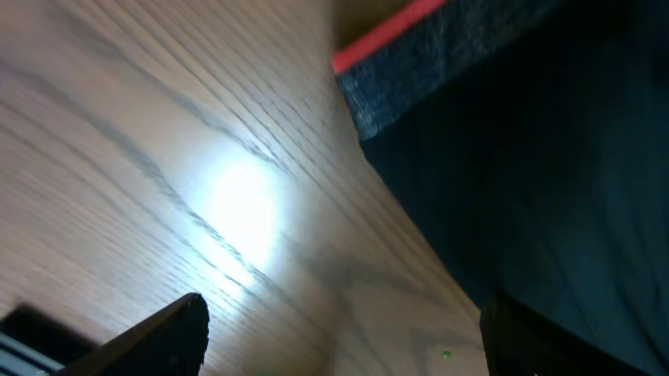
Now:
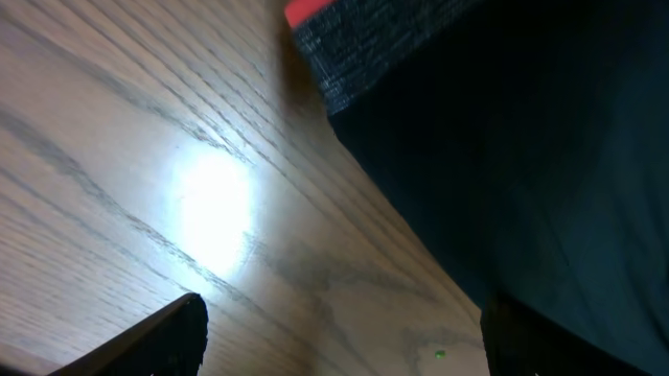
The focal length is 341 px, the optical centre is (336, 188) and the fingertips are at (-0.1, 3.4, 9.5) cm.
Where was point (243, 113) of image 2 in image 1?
[291, 135]
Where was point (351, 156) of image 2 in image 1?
[376, 174]
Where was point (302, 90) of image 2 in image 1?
[341, 119]
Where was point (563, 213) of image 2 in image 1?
[559, 232]
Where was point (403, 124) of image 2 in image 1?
[421, 150]
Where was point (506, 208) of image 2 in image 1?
[507, 224]
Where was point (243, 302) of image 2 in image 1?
[277, 293]
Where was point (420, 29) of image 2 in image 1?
[436, 76]
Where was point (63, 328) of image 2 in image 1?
[129, 305]
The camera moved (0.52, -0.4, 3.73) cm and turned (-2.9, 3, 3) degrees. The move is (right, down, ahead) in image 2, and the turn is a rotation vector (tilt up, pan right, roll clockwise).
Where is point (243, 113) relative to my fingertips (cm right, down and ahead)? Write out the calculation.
In image 1: (291, 135)
Lens distortion: small
With the camera's turn undone = (291, 135) rotated by (2.9, -3, -3) degrees = (269, 120)
Parallax in x = 269 - 243 = 26 px
Pixels from centre = 269 - 336 = -67 px
Depth = (focal length * move right - pixels from centre * move ahead) / parallax = (341 * 0.52 - (-67) * 3.73) / 26 = (177.32 - (-249.91)) / 26 = 427.23 / 26 = 16.4 cm
Right of the camera = (x - centre x) * depth / focal length = (243 - 336) * 16.4 / 341 = -4.5 cm
Down from the camera = (y - centre y) * depth / focal length = (113 - 188) * 16.4 / 341 = -3.6 cm
Offset = (right, down, depth) - fingertips = (-4.5, -3.6, 16.4) - (-0.1, 3.4, 9.5) = (-4.4, -7.0, 6.9) cm
Between the fingers? no
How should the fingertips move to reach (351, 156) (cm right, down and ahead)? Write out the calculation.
In image 1: (376, 174)
Lens distortion: small
With the camera's turn undone = (376, 174) rotated by (2.9, -3, -3) degrees = (357, 155)
Parallax in x = 357 - 351 = 6 px, too small to triangulate
Depth ~ 17.6 cm
Right of the camera = (x - centre x) * depth / focal length = (351 - 336) * 17.6 / 341 = 0.8 cm
Down from the camera = (y - centre y) * depth / focal length = (156 - 188) * 17.6 / 341 = -1.7 cm
Offset = (right, down, depth) - fingertips = (0.8, -1.7, 17.6) - (-0.1, 3.4, 9.5) = (0.9, -5.1, 8.1) cm
Between the fingers? no
